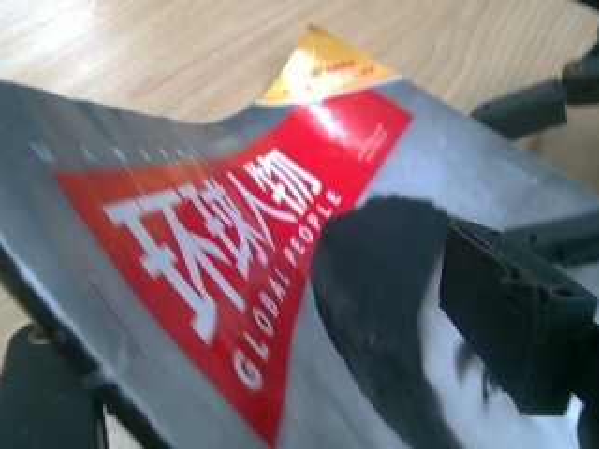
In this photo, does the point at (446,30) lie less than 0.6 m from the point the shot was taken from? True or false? true
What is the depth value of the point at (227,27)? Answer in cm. 21.9 cm
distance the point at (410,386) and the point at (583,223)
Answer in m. 0.083 m
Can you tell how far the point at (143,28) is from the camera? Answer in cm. 20.5 cm
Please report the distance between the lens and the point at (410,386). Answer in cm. 12.6 cm
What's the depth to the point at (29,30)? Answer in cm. 19.0 cm
